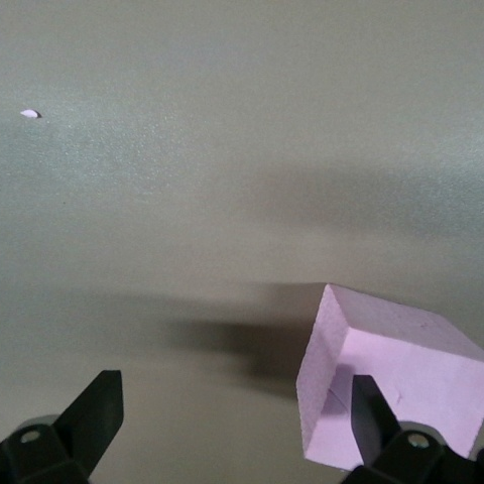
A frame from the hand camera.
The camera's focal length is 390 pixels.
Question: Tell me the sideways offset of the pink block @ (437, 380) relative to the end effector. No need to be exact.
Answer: right 3 inches

